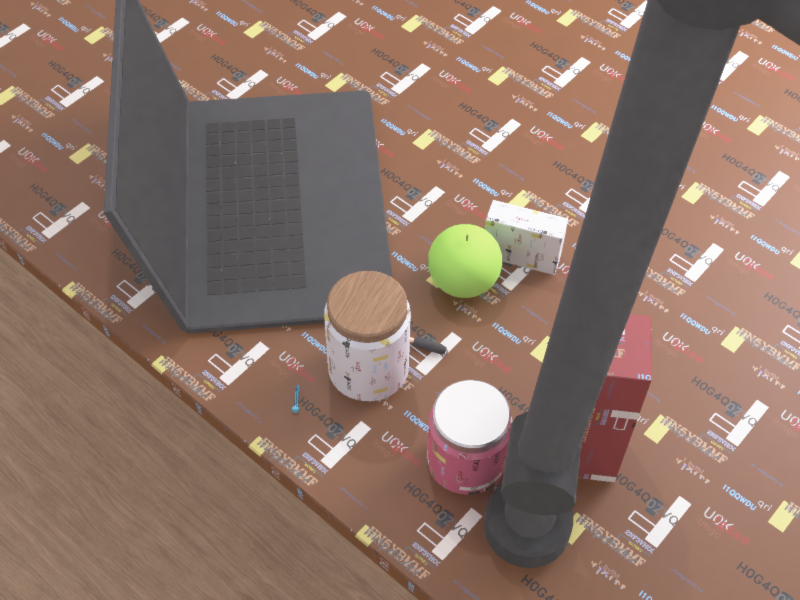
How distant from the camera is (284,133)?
145.3 centimetres

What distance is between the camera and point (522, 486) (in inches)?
40.08

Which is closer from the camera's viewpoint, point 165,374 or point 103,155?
point 165,374

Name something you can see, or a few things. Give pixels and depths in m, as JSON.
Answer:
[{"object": "laptop", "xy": [238, 191], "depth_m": 1.399}]

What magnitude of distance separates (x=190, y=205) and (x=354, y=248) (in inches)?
8.09

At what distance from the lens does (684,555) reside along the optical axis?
1154 mm

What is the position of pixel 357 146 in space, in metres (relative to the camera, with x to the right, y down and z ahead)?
(-0.052, -0.189, 1.444)

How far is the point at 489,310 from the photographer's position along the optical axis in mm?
1320

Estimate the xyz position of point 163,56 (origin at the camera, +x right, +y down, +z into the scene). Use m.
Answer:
(-0.284, -0.292, 1.405)

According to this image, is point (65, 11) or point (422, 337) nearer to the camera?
point (422, 337)

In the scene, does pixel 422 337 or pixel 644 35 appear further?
pixel 422 337

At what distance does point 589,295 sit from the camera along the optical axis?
798mm

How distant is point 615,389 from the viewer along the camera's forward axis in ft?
3.453

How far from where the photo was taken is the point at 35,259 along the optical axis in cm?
135.4

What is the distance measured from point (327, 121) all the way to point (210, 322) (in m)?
0.327

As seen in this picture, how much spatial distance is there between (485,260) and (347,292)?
18.1 centimetres

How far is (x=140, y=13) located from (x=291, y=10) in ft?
1.007

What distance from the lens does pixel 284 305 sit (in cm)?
130.6
